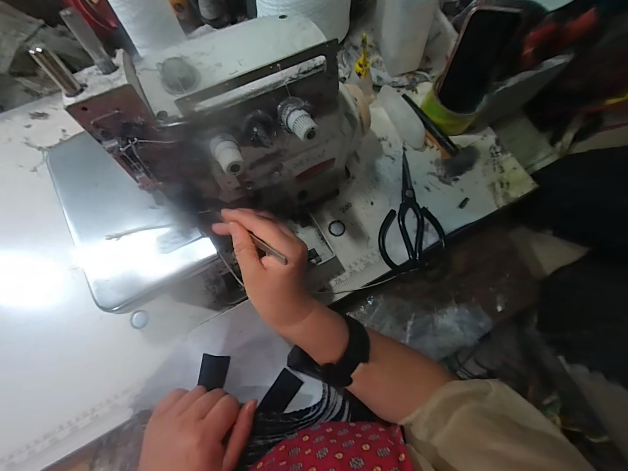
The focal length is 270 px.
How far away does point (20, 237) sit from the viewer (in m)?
0.411

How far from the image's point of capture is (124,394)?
0.349 metres

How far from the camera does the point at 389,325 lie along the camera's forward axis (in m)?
0.418

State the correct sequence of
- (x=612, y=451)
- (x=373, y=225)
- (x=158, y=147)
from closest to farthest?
(x=158, y=147), (x=373, y=225), (x=612, y=451)

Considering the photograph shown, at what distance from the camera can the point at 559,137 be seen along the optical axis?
1.786 ft

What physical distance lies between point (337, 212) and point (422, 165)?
0.161 metres

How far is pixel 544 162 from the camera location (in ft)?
1.683

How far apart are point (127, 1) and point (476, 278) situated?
24.91 inches

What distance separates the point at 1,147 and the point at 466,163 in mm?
742

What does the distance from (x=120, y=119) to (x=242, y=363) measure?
0.926 feet

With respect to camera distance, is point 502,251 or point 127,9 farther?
point 502,251

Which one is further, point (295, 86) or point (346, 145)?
point (346, 145)

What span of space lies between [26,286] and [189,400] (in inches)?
13.62

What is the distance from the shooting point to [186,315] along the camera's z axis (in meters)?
0.376

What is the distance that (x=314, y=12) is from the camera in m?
0.405

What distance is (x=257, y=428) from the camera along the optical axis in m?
0.298

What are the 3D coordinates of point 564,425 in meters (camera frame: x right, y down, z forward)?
(0.509, 0.385, 0.547)

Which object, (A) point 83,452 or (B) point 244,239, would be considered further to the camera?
(A) point 83,452

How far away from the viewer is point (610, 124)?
1.796 ft

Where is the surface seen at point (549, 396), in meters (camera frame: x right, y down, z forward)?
(0.532, 0.364, 0.608)

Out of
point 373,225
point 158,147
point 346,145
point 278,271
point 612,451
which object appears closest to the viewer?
point 158,147

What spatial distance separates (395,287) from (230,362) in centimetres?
26.6

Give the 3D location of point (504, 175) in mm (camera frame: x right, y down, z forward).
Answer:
(303, -95, 428)
